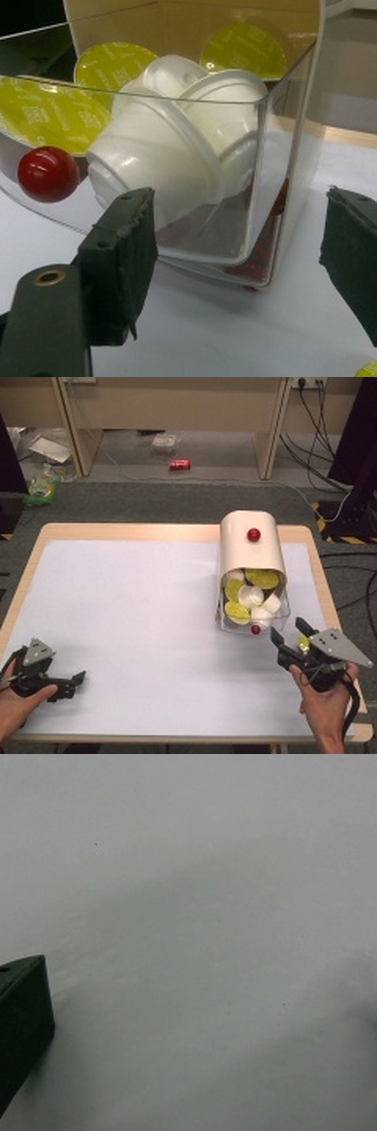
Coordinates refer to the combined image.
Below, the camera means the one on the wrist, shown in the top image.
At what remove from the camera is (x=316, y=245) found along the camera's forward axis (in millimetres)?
268

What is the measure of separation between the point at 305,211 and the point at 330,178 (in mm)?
69

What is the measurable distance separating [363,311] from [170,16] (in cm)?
24.6

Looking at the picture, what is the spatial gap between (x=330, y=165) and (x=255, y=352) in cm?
23.7

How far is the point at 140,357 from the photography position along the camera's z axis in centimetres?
19.9

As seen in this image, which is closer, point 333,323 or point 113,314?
point 113,314

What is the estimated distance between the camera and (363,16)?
130.1 cm

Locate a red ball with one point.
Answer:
(46, 174)

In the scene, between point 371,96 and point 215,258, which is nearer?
point 215,258

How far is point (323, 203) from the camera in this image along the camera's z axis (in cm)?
31.2

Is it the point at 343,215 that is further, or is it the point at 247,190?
the point at 247,190

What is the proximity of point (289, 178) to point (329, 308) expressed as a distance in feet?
0.36

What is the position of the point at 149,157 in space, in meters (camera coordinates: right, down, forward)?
(-0.011, -0.009, 0.102)

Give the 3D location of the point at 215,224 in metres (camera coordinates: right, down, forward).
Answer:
(0.010, 0.012, 0.119)

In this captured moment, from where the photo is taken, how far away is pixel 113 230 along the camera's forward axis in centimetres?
7.5

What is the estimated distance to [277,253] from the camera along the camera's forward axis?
0.19 metres

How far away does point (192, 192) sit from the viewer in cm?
10.6

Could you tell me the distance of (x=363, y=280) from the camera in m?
0.08
